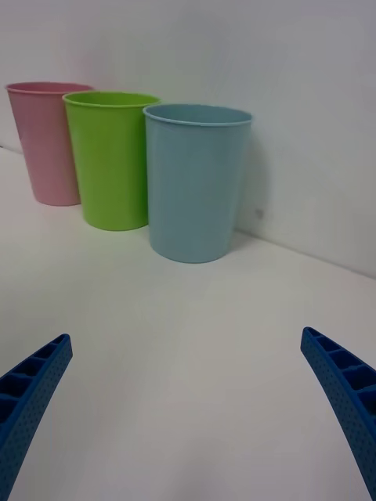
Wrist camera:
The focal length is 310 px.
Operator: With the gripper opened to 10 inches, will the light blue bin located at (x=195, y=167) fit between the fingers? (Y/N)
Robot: Y
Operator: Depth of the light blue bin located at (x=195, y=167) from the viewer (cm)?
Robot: ~42.2 centimetres
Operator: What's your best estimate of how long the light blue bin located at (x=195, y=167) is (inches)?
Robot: ~10.5 inches
